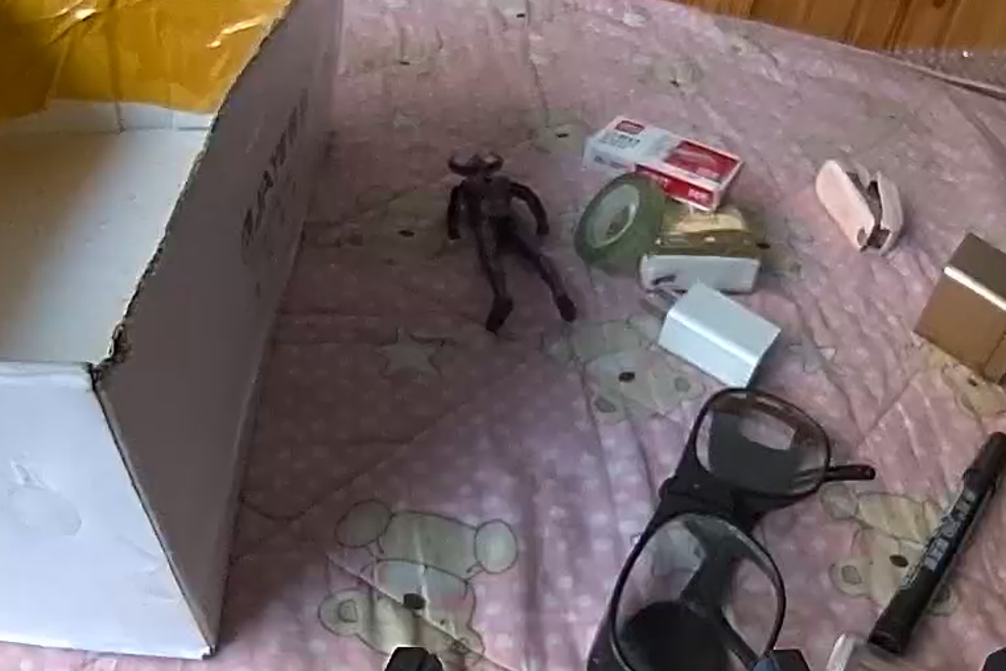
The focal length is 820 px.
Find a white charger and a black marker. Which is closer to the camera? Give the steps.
White charger: pixel (721, 337), depth ≈ 32.1 cm
Black marker: pixel (945, 542), depth ≈ 28.4 cm
Comparison: 28.4 < 32.1
Answer: black marker
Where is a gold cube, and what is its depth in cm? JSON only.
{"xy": [985, 304], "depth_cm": 34.6}
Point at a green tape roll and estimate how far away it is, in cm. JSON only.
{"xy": [622, 218], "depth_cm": 36.5}
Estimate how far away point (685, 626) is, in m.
0.26
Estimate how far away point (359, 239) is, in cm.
34.9
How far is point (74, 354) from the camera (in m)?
0.28
